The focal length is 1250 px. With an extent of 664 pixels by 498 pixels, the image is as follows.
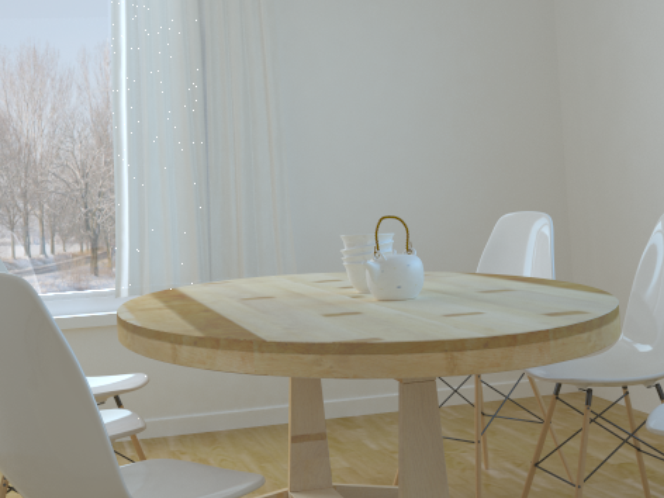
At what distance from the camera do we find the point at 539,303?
2857 mm

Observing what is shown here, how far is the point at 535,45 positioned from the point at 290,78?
1.22 m

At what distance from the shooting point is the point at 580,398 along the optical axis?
5.81m

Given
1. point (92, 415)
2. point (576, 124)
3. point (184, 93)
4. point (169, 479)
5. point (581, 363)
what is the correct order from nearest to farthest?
1. point (92, 415)
2. point (169, 479)
3. point (581, 363)
4. point (184, 93)
5. point (576, 124)

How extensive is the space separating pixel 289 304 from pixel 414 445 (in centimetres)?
62

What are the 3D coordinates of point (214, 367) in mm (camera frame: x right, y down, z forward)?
(-235, 235, 2586)

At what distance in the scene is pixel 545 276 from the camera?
13.9ft

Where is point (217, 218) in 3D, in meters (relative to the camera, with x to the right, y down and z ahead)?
(-0.50, -0.14, 5.53)

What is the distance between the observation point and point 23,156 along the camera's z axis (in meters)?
5.50

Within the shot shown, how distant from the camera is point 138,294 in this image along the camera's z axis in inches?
214

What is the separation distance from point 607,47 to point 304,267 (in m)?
1.68

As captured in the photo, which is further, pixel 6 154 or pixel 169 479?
pixel 6 154

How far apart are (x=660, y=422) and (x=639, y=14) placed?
277 cm

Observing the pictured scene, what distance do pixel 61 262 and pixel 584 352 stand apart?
11.6 ft

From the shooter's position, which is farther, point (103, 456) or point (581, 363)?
point (581, 363)

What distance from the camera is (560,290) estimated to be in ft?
10.3

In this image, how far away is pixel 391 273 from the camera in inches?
123

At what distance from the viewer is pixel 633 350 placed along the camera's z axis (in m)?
3.69

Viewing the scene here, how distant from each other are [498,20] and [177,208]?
5.83 ft

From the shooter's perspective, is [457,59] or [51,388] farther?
[457,59]

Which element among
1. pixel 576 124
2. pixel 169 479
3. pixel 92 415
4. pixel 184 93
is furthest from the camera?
pixel 576 124

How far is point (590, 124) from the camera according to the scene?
5658 mm

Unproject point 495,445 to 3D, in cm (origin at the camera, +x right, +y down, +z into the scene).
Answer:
(64, 75, 493)
